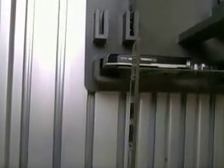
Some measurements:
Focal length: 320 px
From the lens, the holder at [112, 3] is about 39.5 cm away.
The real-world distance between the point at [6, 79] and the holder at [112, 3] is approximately 15.9 cm.
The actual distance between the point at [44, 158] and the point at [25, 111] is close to 6.1 cm.
